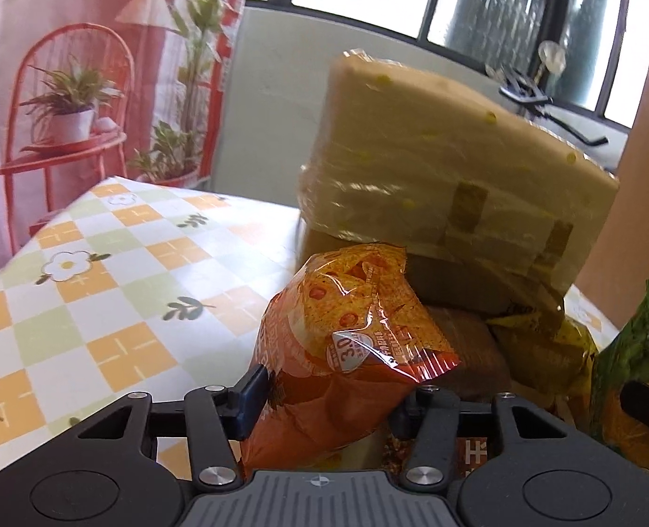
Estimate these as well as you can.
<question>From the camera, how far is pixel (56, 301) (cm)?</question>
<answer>Close to 23.2 centimetres.</answer>
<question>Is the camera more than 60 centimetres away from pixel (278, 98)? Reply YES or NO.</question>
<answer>YES</answer>
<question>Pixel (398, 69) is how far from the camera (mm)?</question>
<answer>About 214 millimetres.</answer>
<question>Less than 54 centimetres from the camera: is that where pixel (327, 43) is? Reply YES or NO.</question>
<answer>NO</answer>
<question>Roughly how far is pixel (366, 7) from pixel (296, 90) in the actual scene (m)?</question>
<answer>Somewhere around 0.626 metres.</answer>
